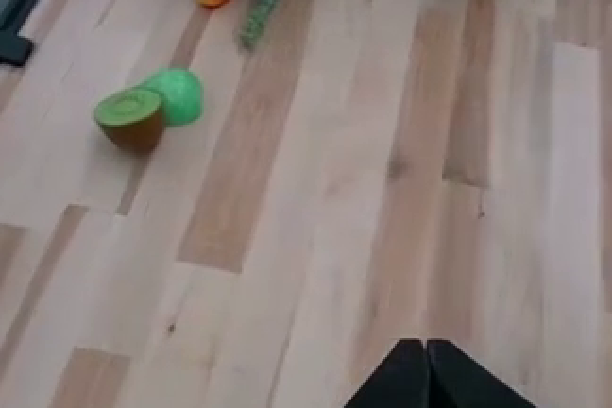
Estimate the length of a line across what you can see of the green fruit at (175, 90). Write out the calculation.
Actual size ≈ 4.4 cm
Endpoints: (161, 71), (196, 118)
Size in the image = √((196 − 161)² + (118 − 71)²) = 59 px
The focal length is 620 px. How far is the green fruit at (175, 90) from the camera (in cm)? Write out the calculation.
Depth = focal length × actual size / size in the image = 620 × 4.4 / 59 = 46.2 cm
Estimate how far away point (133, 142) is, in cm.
44.7
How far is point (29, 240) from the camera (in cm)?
42.1
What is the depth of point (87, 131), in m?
0.47
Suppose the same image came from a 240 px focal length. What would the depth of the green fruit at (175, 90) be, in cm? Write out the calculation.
Depth = focal length × actual size / size in the image = 240 × 4.4 / 59 = 17.9 cm
